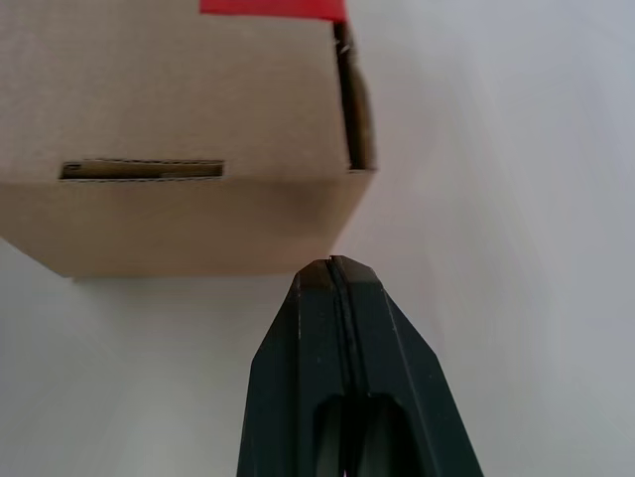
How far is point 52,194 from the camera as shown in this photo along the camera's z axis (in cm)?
7.7

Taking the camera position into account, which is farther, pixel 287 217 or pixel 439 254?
pixel 439 254

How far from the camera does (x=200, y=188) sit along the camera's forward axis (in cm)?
8.1

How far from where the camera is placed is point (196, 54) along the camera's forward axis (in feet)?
0.290

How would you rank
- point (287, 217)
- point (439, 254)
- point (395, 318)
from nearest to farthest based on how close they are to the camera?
point (395, 318) < point (287, 217) < point (439, 254)

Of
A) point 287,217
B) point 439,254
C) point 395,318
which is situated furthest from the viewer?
point 439,254

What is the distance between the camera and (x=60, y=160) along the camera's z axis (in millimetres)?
76

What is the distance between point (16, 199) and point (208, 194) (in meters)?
0.036

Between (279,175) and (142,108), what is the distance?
0.034 m

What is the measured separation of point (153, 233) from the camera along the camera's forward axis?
0.095 meters

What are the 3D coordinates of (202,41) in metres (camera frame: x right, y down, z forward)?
(-0.024, -0.044, 0.089)

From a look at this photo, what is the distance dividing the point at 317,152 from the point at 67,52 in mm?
59

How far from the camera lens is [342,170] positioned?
7.9cm

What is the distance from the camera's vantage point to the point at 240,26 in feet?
0.300

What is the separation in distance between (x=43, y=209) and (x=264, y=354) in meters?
0.056

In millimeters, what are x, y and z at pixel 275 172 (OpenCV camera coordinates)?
(-7, -13, 80)

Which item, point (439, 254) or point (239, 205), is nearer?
point (239, 205)

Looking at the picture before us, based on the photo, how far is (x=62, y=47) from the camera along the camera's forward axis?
0.085m

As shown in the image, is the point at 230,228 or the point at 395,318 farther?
the point at 230,228

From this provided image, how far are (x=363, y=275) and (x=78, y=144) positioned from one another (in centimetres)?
6.2

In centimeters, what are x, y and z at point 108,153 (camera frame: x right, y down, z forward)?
(-4.0, -1.6, 7.8)

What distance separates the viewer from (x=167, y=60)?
0.087m

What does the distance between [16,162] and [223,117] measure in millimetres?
40
